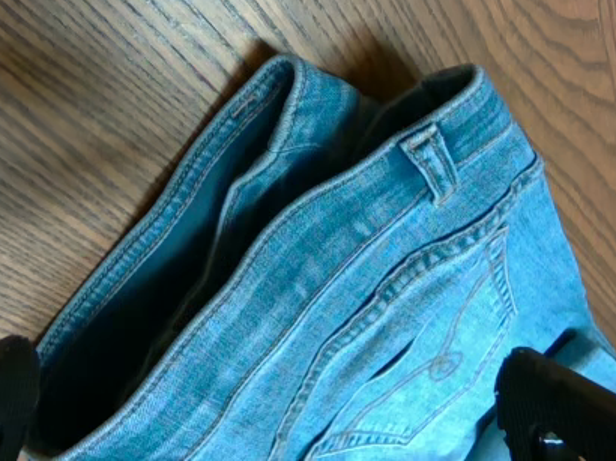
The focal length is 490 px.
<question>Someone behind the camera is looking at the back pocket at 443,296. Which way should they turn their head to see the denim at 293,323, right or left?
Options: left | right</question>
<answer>left</answer>
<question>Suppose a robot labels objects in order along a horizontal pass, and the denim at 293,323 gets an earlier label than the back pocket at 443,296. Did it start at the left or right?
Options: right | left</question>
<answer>left</answer>
